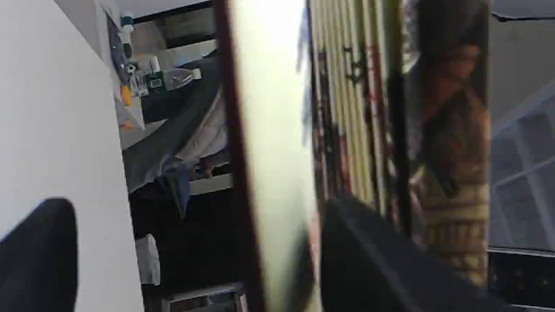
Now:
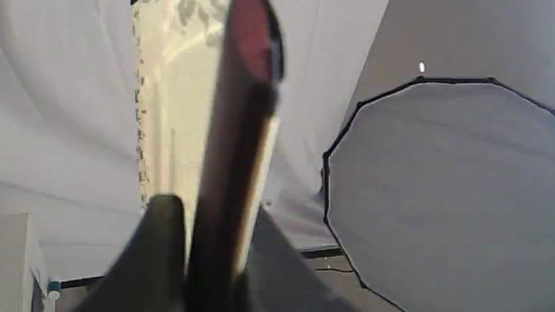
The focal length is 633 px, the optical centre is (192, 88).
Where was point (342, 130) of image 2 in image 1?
out of view
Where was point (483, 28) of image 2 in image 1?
out of view
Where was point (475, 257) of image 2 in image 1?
out of view
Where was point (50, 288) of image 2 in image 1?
[123, 23]
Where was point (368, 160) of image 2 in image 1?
out of view
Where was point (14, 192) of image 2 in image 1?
out of view
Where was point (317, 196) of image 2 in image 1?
out of view
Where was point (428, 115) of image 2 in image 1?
out of view
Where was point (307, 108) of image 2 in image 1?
out of view
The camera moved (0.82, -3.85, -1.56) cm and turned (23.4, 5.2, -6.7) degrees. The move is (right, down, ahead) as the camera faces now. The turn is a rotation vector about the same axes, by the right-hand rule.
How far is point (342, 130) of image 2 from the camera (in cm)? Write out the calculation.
Match in image 1: out of view, so can't triangulate
Depth ≈ 228.1 cm
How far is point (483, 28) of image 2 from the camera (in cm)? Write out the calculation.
Match in image 1: out of view, so can't triangulate
Depth ≈ 235.7 cm
